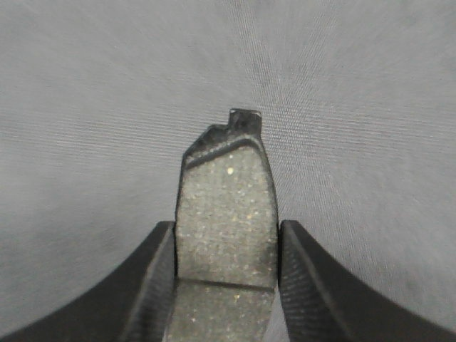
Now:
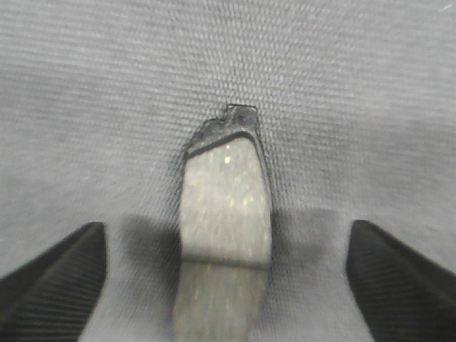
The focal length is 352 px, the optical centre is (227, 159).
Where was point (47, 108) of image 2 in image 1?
[160, 65]
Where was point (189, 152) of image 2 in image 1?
moved
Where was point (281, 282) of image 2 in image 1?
moved
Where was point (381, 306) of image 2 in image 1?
on the gripper
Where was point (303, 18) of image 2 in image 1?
[290, 14]
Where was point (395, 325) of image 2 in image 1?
on the gripper
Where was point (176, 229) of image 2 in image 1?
on the gripper
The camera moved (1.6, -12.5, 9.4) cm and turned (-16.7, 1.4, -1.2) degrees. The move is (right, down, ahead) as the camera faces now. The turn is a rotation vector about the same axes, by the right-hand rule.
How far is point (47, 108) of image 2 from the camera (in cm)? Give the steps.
In image 1: (160, 65)
Lens distortion: small
Without the rotation = (160, 65) rotated by (16.7, -1.4, 1.2) degrees = (145, -61)
Parallax in y = -61 − 108 = -169 px
Pixels from centre = -61 − 159 = -220 px
Depth = (focal length × move down − pixels from centre × move ahead) / parallax = (352 × (-12.5) − (-220) × 9.4) / (-169) = (-4400 − (-2068)) / (-169) = -2332 / (-169) = 13.8 cm
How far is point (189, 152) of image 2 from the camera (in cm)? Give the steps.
In image 1: it moved, so can't triangulate
Depth by eye ≈ 12.6 cm
